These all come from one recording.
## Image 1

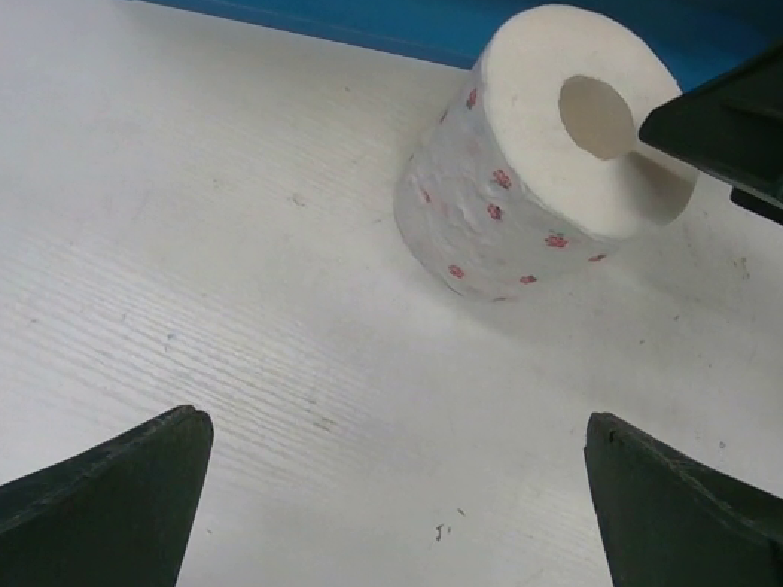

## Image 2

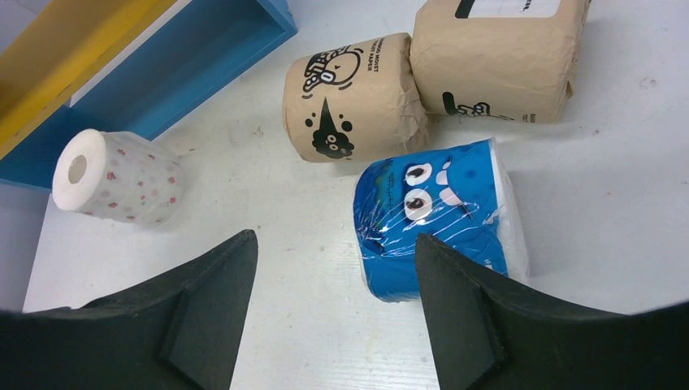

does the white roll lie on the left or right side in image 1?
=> right
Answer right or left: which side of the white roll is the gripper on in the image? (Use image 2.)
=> right
